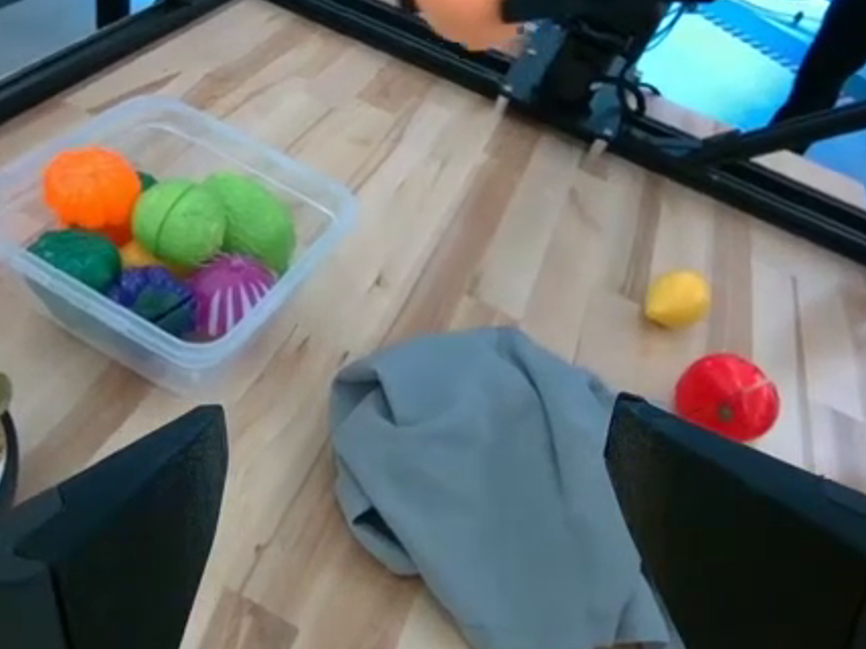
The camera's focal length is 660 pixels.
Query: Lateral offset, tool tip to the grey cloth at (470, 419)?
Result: right 0.050 m
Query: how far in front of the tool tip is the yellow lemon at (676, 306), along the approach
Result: about 0.359 m
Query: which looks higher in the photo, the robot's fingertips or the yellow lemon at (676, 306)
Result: the yellow lemon at (676, 306)
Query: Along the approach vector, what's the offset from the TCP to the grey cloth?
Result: about 0.203 m
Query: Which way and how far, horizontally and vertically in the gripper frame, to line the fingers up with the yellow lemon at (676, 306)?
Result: right 0.228 m and down 0.102 m
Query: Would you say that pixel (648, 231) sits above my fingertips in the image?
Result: yes
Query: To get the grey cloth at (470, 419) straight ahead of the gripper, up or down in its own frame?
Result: down
